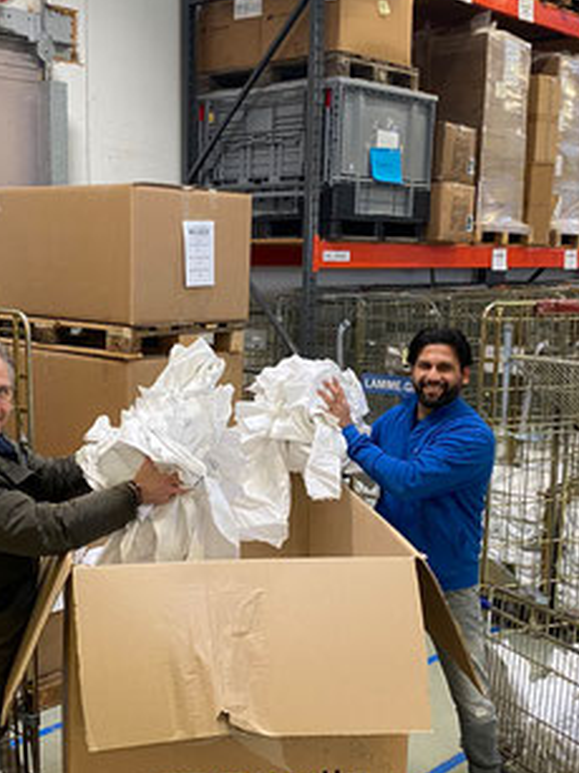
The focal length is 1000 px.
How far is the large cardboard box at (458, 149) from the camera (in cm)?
608.2
